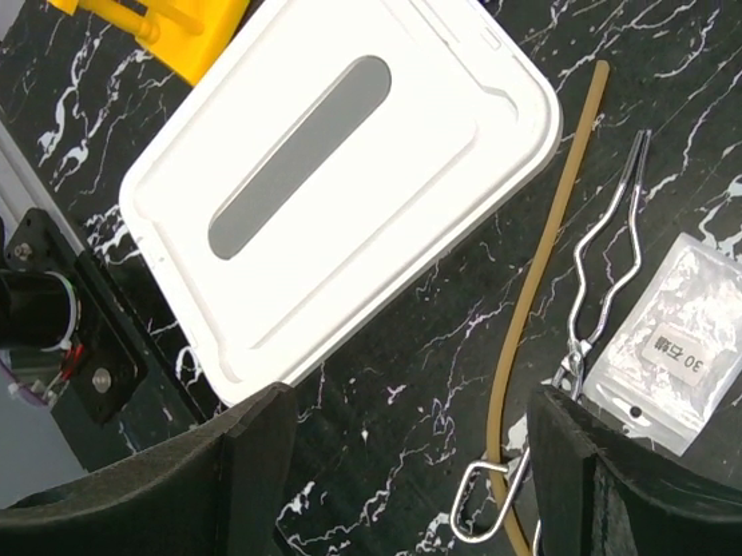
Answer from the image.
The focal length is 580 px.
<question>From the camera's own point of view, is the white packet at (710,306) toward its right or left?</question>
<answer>Right</answer>
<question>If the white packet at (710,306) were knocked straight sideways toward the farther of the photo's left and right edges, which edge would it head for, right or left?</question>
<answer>Left</answer>
